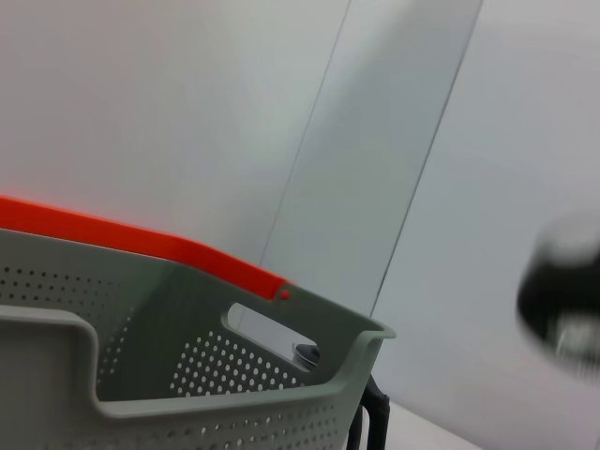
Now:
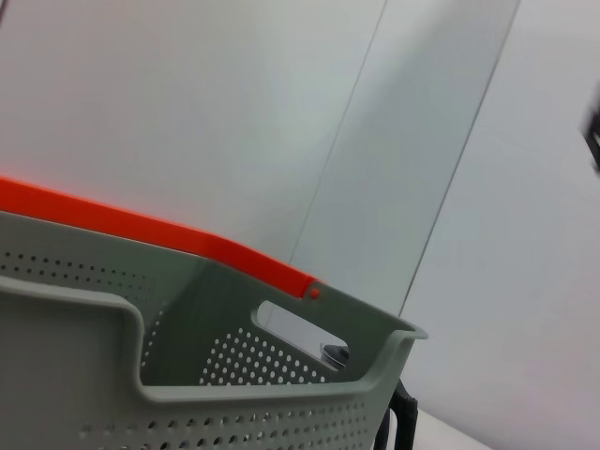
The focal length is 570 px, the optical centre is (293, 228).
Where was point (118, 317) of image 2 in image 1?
[71, 335]
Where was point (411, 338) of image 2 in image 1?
[379, 338]
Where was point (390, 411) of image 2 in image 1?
[362, 408]
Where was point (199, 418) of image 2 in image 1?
[161, 432]
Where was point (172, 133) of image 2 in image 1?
[136, 136]
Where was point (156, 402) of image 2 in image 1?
[114, 419]
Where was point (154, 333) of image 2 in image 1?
[122, 339]
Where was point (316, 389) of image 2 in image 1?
[283, 395]
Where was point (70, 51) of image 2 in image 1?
[26, 54]
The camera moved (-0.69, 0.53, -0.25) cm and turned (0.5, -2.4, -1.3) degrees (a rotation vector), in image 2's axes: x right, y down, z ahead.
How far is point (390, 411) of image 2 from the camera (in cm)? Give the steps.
Same point in image 1: (362, 408)
Lens distortion: small
Without the rotation = (362, 408) rotated by (-0.5, 2.4, 1.3) degrees = (382, 416)
Shift in x = 382 - 390 = -8 px, too small to triangulate
Estimated depth ≈ 57.4 cm
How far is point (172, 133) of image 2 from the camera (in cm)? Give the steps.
Same point in image 1: (136, 136)
Lens distortion: small
Without the rotation = (136, 136) rotated by (-0.5, 2.4, 1.3) degrees = (164, 139)
Shift in x = 164 - 172 = -8 px, too small to triangulate
Estimated depth ≈ 52.0 cm
